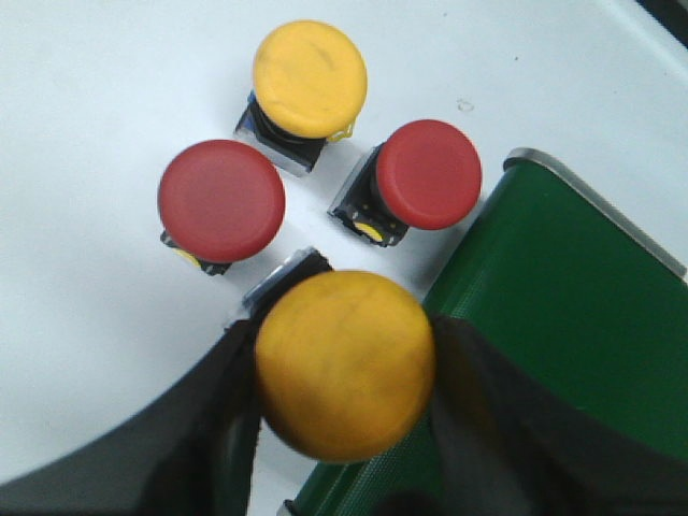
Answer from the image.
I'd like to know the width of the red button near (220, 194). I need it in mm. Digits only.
38
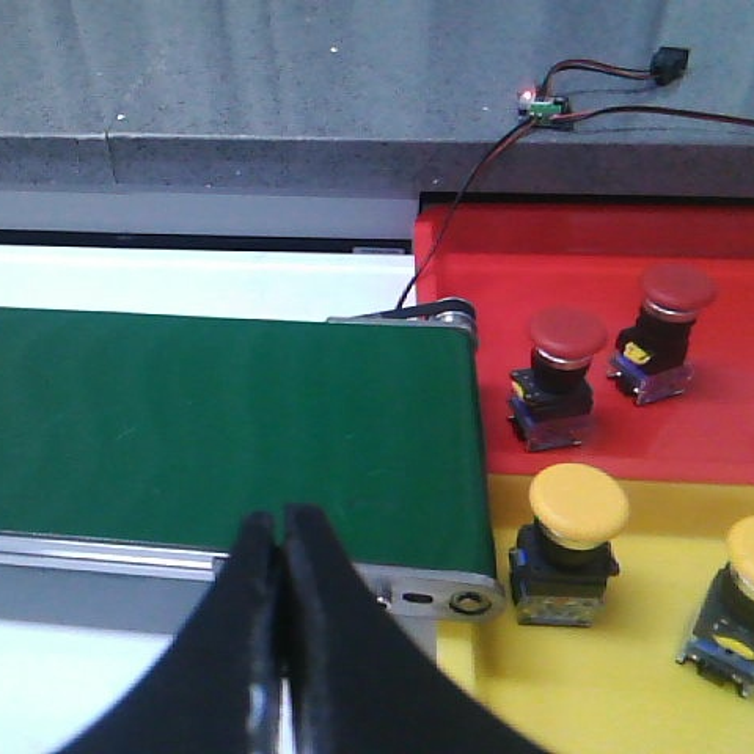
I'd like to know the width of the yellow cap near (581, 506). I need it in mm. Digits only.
36
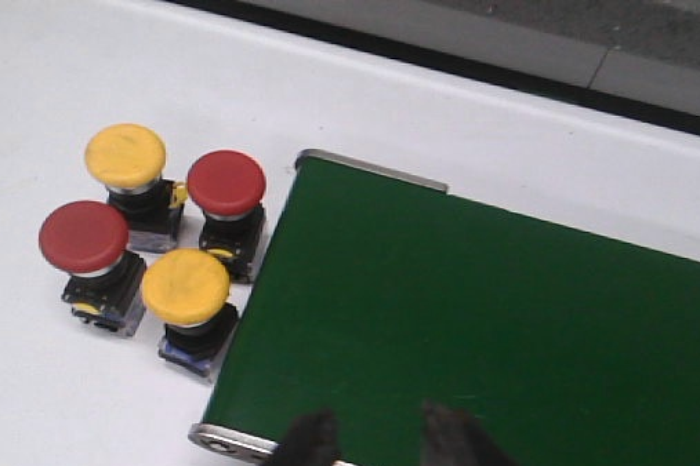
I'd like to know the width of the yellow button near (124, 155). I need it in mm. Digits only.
37
